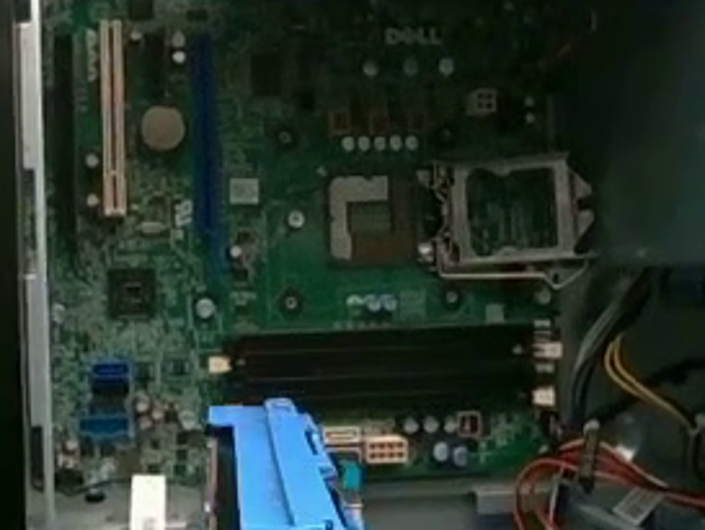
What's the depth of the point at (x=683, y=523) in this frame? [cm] 47.8
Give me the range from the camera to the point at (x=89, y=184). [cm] 44.2
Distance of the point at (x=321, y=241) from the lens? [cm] 46.9
